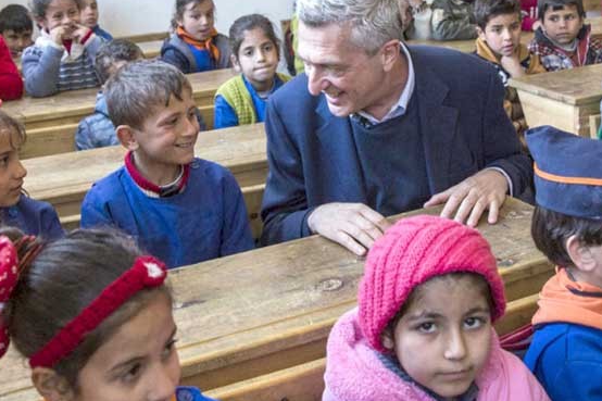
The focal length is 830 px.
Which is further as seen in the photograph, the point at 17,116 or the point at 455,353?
the point at 17,116

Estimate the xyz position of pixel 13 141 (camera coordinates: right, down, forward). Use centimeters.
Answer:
(-72, -15, 207)

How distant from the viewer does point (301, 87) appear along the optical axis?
216cm

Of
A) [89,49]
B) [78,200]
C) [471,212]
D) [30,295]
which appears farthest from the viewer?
[89,49]

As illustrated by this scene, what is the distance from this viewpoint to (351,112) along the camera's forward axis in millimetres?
2053

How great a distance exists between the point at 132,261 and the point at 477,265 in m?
0.49

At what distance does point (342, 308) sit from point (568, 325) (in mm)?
394

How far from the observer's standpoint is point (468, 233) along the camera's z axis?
1232mm

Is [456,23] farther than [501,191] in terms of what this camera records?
Yes

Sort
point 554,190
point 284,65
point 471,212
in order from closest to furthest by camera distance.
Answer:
point 554,190, point 471,212, point 284,65

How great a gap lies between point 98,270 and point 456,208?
40.2 inches

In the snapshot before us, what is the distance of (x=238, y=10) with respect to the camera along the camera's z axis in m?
6.75

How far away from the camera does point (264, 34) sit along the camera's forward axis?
144 inches

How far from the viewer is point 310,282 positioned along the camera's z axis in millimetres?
1648

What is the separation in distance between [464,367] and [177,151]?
123cm

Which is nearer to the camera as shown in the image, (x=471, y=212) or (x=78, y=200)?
(x=471, y=212)

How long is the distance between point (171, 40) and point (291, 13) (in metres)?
2.20

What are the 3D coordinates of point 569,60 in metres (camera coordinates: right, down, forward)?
(1.39, -0.73, 4.26)

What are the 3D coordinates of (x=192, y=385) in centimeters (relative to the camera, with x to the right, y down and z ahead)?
(-18, 31, 142)

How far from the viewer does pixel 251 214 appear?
109 inches

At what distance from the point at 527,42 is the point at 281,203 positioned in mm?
2967

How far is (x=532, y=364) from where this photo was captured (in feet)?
4.62

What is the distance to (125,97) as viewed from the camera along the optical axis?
89.4 inches
